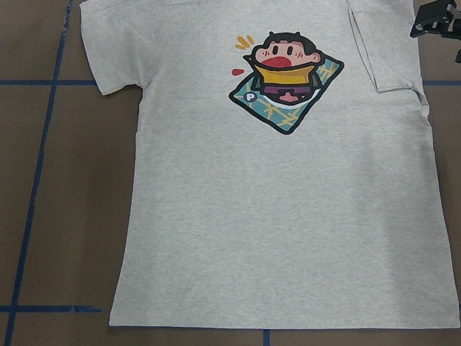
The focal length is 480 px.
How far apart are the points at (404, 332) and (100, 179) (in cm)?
56.3
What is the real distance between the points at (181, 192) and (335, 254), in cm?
28.2
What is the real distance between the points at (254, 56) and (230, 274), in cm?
40.5
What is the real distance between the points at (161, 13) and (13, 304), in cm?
57.7
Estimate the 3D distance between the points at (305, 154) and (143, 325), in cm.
38.4
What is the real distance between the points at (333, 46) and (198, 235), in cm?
43.9
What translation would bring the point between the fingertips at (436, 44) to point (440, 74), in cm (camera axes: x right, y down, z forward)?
6.1, 2.6, 16.1
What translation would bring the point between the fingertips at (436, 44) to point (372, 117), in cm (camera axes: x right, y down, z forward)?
-7.6, 10.9, 12.7
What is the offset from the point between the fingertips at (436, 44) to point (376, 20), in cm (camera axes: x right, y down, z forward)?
-5.4, -8.7, 19.6
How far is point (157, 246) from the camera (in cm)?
78.9
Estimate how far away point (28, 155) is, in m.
0.846
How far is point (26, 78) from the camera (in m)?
0.897
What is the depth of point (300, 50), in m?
0.921
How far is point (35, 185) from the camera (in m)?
0.823
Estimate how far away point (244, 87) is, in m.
0.892
